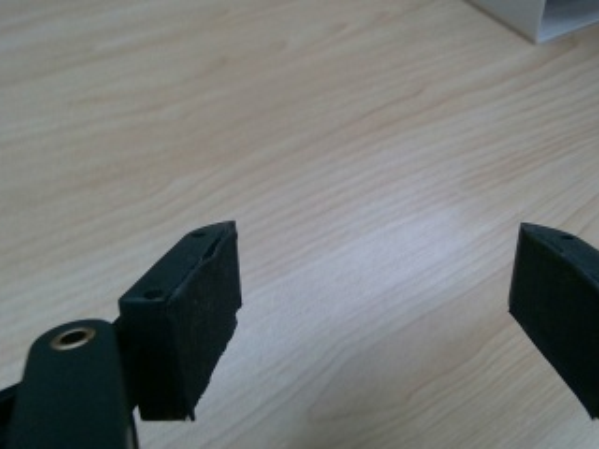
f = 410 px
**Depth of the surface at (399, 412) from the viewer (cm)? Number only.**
13.5

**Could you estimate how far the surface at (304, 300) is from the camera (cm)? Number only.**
16.3

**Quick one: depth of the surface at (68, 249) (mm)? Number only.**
187

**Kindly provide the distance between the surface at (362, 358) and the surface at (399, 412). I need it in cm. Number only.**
2.2

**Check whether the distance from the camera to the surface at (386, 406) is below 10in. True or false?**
True

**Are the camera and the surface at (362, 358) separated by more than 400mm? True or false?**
False

